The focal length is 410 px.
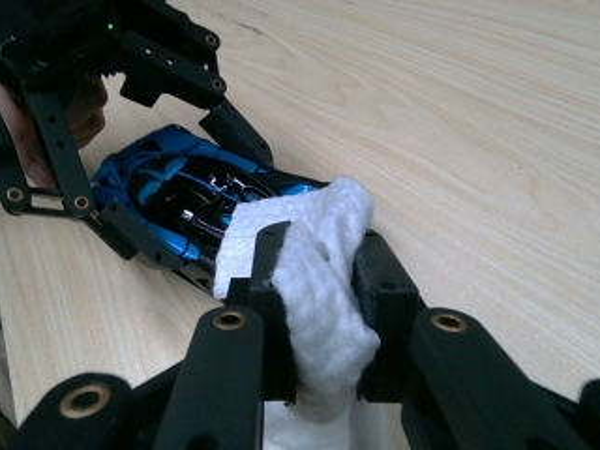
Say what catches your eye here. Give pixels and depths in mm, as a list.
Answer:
- white wipe (314, 282): 78 mm

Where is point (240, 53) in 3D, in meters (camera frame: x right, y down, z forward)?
(-0.051, -0.148, 0.349)

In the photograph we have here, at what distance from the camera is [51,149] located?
0.15 metres

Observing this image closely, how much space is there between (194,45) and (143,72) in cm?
2.9

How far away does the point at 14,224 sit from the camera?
0.832ft

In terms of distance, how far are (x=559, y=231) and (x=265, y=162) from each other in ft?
0.44

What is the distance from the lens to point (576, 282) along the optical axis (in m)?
0.16

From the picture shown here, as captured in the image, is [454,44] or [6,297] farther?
[454,44]

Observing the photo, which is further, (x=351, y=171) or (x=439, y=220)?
(x=351, y=171)

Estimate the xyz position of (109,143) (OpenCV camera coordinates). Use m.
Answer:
(-0.142, -0.061, 0.295)

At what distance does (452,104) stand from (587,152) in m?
0.07

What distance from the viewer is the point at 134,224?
162 millimetres

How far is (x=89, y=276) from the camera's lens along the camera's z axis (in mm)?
211

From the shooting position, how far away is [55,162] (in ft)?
0.49

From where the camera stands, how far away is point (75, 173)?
15.3cm

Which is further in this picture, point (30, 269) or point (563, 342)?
point (30, 269)

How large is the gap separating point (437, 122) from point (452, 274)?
104 millimetres

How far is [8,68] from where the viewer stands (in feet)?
0.48
